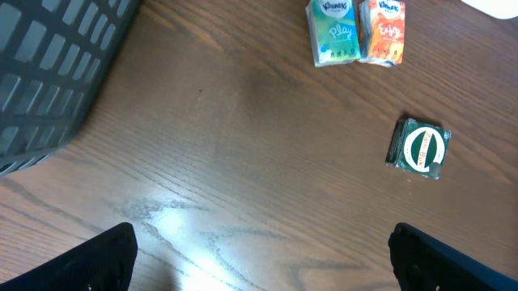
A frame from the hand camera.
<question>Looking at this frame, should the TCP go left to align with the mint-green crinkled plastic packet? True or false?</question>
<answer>false</answer>
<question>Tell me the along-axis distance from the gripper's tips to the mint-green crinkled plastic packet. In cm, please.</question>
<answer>26.4 centimeters</answer>
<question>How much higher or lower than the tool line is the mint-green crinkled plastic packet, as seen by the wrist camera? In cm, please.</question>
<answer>7.5 centimeters up</answer>
